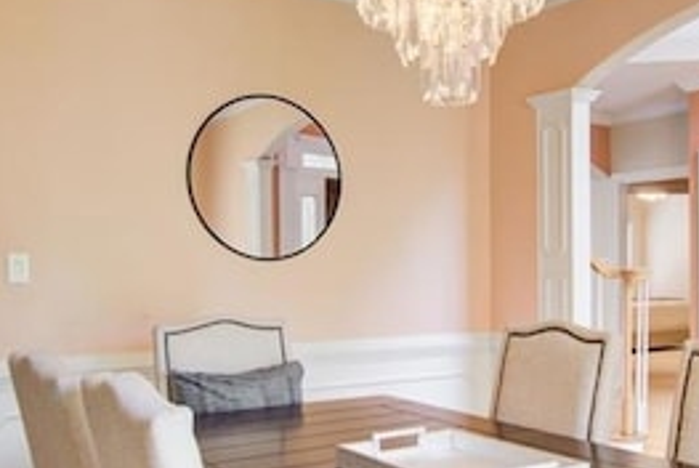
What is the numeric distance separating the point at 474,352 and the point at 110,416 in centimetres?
322

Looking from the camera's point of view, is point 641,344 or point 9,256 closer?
point 9,256

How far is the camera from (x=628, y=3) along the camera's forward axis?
11.7 feet

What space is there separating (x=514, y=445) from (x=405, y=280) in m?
2.16

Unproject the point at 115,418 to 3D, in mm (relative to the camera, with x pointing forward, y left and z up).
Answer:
(1309, 345, -278)

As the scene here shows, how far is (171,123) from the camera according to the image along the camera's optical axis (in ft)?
12.0

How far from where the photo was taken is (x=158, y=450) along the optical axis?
1.19m

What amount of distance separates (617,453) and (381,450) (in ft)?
1.98

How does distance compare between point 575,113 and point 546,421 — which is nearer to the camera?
point 546,421

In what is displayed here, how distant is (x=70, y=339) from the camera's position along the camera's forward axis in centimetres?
344

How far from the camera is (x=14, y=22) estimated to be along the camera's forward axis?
11.0 ft

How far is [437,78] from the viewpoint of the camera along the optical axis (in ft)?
7.40

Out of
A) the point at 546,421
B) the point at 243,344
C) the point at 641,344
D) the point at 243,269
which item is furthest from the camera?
the point at 641,344

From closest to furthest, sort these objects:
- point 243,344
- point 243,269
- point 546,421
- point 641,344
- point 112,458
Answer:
point 112,458
point 546,421
point 243,344
point 243,269
point 641,344

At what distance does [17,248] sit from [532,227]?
231cm

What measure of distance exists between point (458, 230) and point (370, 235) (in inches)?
21.1

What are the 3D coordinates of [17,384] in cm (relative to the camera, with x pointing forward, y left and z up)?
(204, 76, -35)

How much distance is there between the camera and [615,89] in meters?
6.67

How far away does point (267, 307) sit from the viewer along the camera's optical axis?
384cm

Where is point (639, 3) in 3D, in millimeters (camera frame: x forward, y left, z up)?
(3495, -1257, 994)

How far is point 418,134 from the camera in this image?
423 centimetres

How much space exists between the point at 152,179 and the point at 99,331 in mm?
652

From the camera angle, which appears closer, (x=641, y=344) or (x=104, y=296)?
(x=104, y=296)
